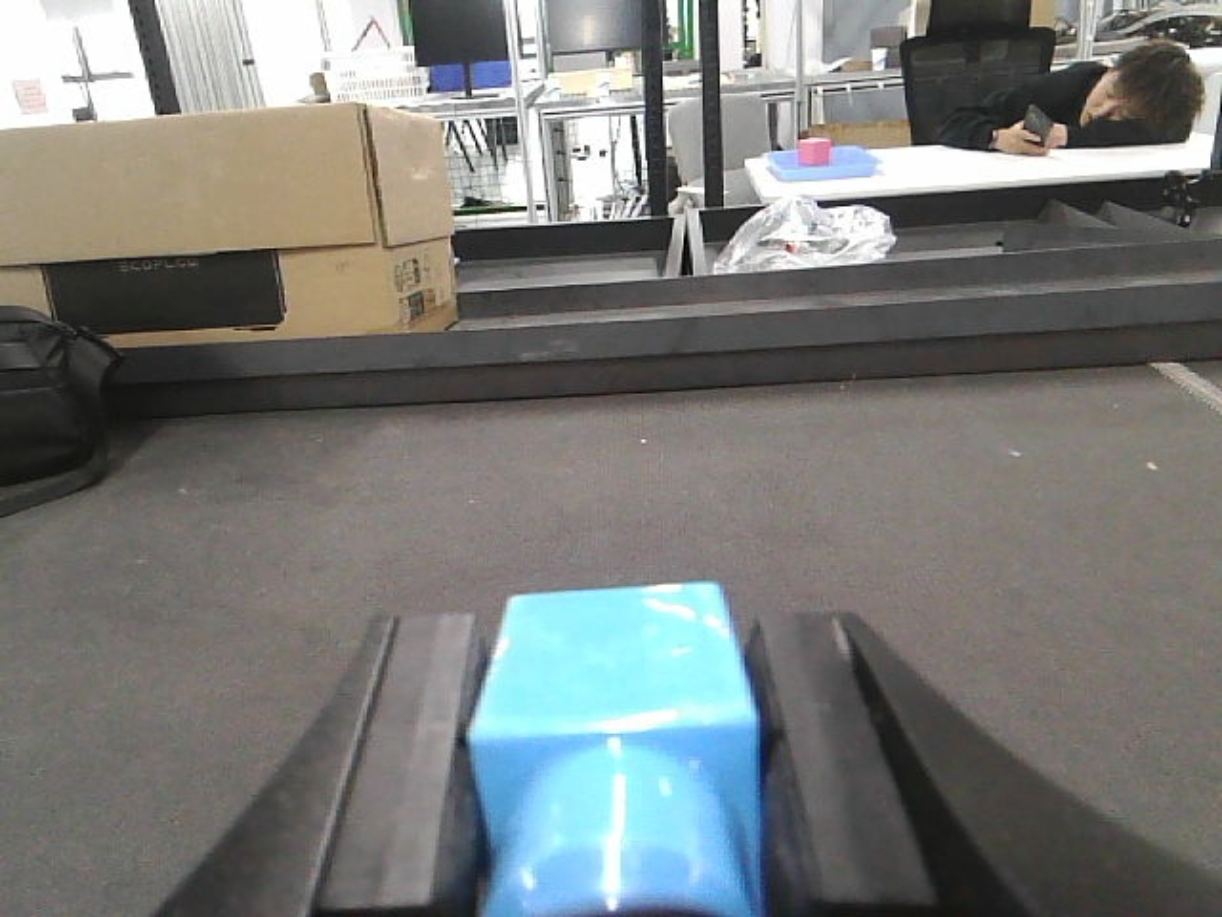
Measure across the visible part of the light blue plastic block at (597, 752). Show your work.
True size ≈ 2.7 cm
Endpoints: (473, 756), (759, 748)
Apparent size = √((759 - 473)² + (756 - 748)²) = 286 px
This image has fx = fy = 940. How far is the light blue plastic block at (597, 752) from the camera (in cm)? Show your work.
Distance from the camera = focal length · true size / apparent size = 940 · 2.7 / 286 = 8.9 cm
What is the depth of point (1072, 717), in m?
0.48
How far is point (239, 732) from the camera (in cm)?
52.2
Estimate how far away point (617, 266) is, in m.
1.74
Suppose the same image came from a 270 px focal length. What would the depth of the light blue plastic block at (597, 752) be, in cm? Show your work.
Distance from the camera = focal length · true size / apparent size = 270 · 2.7 / 286 = 2.5 cm
